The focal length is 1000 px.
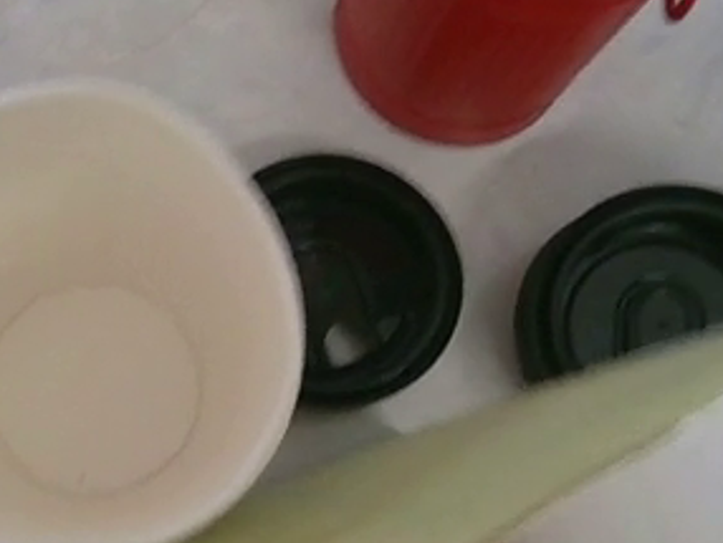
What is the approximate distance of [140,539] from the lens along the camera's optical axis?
0.527 feet

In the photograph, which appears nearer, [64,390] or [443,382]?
[64,390]

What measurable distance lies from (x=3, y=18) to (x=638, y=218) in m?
0.233

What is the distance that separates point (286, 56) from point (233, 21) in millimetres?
24

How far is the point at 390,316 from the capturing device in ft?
1.158

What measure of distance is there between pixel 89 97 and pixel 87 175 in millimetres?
19

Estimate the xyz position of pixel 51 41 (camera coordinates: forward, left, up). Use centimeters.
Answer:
(36.3, 11.4, 8.5)

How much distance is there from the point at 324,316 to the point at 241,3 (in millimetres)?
123

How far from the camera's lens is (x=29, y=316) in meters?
0.260

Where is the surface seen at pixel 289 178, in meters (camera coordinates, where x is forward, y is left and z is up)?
(0.349, 0.026, 0.032)

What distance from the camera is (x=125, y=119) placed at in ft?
0.609

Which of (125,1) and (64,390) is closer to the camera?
(64,390)

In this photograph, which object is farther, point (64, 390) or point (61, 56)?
point (61, 56)

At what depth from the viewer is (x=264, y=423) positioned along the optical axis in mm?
174

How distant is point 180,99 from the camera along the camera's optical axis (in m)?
0.367

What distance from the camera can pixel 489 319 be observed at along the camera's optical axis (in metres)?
0.372

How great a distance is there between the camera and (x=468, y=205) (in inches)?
14.99

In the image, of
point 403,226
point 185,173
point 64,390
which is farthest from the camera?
point 403,226

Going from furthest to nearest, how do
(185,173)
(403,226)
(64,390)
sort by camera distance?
(403,226), (64,390), (185,173)

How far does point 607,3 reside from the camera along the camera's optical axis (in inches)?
11.36

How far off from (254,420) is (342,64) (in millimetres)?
229

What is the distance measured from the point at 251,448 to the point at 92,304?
0.113m

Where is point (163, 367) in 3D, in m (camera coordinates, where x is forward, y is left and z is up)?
(0.269, 0.055, -0.026)
